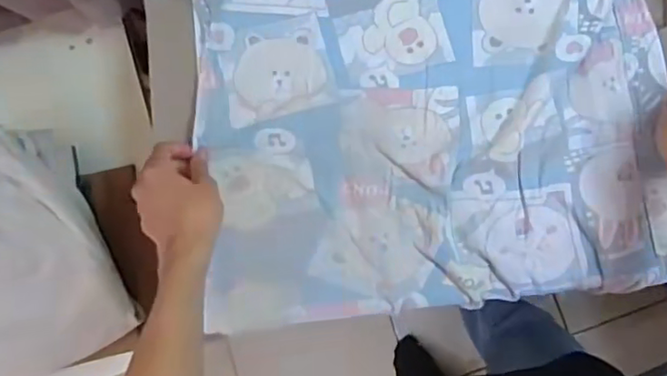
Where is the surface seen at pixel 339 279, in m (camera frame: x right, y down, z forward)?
(0.010, 0.098, 0.644)

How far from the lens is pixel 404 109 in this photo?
2.103ft

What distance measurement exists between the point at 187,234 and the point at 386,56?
0.285 meters

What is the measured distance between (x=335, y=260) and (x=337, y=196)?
0.070m

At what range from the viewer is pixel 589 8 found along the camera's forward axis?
0.596 m

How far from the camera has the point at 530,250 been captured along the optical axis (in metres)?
0.604

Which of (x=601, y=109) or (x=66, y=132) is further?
(x=66, y=132)

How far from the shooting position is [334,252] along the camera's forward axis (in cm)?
64.4

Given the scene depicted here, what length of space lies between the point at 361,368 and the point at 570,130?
3.443 ft

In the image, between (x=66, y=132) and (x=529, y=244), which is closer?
(x=529, y=244)

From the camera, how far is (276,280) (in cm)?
65.8

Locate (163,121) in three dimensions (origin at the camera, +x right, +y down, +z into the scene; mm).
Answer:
(-201, -82, 729)

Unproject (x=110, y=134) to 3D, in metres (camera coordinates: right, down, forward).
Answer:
(-0.302, -0.077, 0.848)

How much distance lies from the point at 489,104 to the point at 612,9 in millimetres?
181

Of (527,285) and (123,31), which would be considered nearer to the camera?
(527,285)

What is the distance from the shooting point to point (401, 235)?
63.5 cm

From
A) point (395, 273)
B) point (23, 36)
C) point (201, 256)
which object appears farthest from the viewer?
point (23, 36)

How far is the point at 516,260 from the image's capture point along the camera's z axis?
1.963 ft

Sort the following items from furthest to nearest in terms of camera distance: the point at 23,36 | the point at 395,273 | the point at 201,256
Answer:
the point at 23,36 > the point at 395,273 > the point at 201,256

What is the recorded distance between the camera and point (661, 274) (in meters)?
0.584

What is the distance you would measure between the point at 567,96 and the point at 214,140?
398mm

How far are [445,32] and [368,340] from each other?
3.348 feet

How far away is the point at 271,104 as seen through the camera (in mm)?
667
